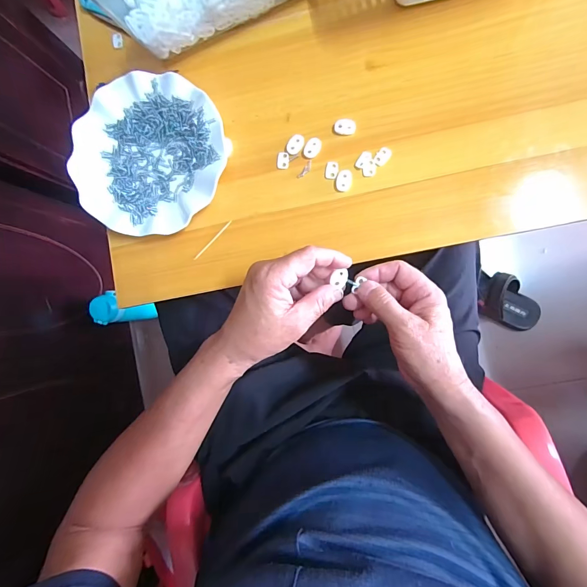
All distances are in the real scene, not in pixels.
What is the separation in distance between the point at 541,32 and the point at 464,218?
0.211 meters

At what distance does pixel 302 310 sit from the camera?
307 mm

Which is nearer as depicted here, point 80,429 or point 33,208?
point 33,208

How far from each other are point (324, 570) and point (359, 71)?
0.461m

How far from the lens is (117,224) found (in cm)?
38.8

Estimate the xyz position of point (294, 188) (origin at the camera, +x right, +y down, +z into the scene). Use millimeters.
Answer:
(2, -120, 383)

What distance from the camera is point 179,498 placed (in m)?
0.417

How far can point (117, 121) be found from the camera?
40.1 cm

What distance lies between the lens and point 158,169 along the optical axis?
40.0 cm

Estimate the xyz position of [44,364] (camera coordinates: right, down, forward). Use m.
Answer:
(-0.522, 0.148, 0.717)

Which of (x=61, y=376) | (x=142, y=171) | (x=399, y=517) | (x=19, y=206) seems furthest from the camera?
(x=61, y=376)

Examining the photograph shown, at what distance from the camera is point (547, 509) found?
0.277 metres

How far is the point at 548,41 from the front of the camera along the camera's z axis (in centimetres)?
34.8

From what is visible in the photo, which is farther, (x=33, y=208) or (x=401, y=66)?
(x=33, y=208)

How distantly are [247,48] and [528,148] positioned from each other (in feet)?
1.106

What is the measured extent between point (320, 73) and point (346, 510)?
17.46 inches

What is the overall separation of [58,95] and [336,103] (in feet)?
2.334

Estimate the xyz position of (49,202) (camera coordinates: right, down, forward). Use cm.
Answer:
(-50.5, -19.0, 70.0)

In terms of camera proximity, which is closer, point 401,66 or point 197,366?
point 197,366

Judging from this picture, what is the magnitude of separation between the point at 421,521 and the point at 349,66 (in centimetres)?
45.1

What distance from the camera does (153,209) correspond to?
1.282 ft

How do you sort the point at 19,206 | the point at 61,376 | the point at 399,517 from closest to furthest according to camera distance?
the point at 399,517, the point at 19,206, the point at 61,376

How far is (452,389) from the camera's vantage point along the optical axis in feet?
0.963
